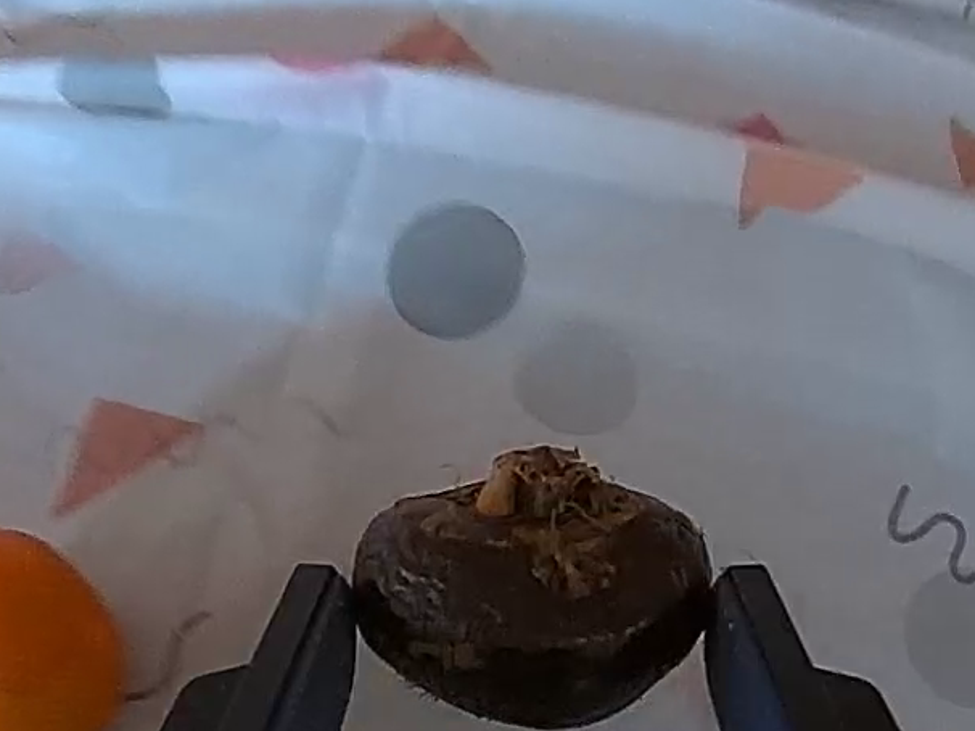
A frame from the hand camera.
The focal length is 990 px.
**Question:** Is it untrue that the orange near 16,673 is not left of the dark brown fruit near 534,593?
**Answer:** Yes.

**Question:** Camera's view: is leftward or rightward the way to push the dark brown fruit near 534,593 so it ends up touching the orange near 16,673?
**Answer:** Leftward.

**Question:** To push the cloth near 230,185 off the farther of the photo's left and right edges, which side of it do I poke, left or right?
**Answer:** Left.

